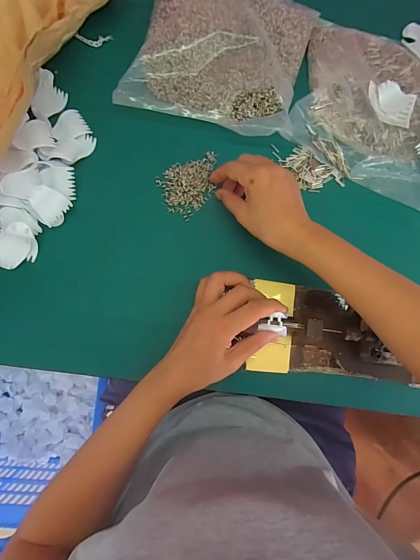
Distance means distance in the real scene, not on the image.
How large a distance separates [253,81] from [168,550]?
493mm

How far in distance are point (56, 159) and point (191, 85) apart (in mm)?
201

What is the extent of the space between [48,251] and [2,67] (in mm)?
208

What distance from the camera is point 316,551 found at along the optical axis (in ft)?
0.700

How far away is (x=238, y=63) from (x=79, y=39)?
22.1 centimetres

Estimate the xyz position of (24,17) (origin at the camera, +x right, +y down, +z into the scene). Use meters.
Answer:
(-0.213, -0.302, 0.338)

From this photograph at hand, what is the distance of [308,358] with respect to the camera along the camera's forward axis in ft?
1.228

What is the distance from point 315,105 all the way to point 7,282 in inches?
17.88

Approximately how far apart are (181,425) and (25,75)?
46.5 centimetres

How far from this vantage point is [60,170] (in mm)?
361

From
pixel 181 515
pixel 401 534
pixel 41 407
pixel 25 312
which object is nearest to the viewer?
pixel 181 515

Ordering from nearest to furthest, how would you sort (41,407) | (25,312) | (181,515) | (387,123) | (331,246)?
(181,515) < (331,246) < (25,312) < (387,123) < (41,407)

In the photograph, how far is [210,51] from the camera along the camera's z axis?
39.6 cm

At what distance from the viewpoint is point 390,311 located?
0.273m

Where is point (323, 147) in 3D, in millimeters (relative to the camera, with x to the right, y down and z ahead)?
(155, -182, 413)

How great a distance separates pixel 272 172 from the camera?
12.36 inches

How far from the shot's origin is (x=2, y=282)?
360mm

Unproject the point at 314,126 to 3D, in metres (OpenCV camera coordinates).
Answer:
(0.143, -0.210, 0.413)

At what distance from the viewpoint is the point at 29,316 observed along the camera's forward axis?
0.363 metres

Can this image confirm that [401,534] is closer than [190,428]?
No

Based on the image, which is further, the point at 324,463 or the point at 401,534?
the point at 401,534

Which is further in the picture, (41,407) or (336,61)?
(41,407)

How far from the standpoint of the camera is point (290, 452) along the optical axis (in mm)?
405
